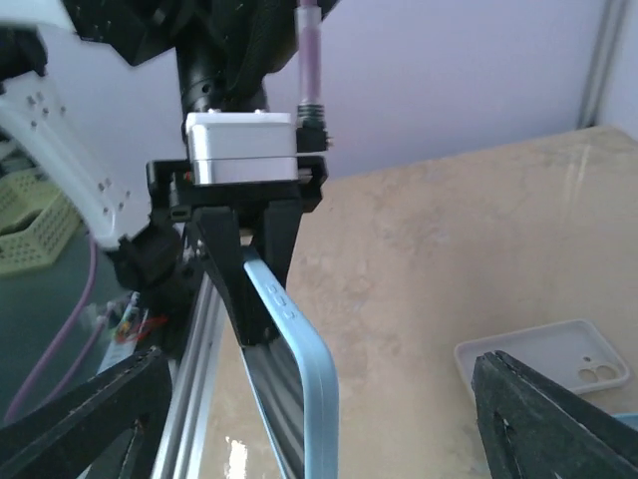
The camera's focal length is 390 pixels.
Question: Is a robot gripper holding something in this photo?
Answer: Yes, it is.

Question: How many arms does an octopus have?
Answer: Eight arms.

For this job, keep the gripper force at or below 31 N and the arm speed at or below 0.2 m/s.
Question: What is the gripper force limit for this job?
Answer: The gripper force limit is 31 N.

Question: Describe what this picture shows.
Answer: A black and white robot arm grips a dark object with a light blue edge over a beige tabletop, with the camera's own black gripper fingers at the bottom.

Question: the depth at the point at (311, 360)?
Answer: ~13 cm

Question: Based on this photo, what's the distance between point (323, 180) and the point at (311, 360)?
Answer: ~13 cm

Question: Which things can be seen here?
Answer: There is a robot arm with a gripper, a dark object with a light blue edge, a beige tabletop, a pale shallow tray-like item, a pale green basket and black gripper fingers.

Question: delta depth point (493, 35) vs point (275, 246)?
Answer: ~44 cm

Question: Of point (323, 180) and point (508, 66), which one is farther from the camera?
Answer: Point (508, 66)

